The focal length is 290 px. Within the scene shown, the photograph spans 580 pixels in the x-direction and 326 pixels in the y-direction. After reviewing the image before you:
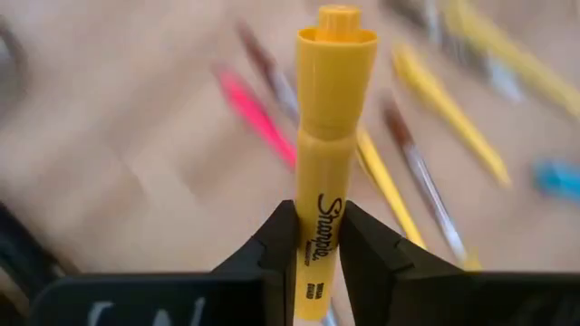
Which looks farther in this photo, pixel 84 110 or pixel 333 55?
pixel 84 110

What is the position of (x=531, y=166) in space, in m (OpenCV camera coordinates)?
(0.202, 0.000, 0.245)

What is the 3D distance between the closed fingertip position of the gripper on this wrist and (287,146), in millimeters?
138

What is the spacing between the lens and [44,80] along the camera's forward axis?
0.241 m

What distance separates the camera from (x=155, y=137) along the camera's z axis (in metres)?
0.243

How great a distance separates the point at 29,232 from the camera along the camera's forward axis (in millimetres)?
247

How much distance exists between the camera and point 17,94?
241 millimetres

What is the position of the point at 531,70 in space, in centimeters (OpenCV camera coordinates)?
(19.8, -7.9, 24.1)

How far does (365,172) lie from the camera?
0.243 meters

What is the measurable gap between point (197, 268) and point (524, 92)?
312 mm

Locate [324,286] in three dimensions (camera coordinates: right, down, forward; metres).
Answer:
(0.012, 0.044, 0.105)

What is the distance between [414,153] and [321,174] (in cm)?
18.7

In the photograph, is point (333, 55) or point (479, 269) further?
point (479, 269)

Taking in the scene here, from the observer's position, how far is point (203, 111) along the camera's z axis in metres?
0.242

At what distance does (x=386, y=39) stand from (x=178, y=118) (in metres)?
0.184

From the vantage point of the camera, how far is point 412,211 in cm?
24.7

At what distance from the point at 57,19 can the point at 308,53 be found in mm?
277

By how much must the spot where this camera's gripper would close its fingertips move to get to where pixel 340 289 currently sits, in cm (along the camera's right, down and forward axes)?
(3.1, 8.7, 14.1)

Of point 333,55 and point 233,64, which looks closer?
point 333,55

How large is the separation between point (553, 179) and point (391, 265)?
0.262m

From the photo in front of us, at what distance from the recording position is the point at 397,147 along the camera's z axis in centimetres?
24.4

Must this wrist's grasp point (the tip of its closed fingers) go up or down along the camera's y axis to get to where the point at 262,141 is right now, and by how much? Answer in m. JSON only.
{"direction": "up", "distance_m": 0.039}

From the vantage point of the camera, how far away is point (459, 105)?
242mm

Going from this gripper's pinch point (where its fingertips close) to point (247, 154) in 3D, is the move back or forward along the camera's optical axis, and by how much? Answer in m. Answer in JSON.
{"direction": "forward", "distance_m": 0.135}

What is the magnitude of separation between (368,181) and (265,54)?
135 millimetres
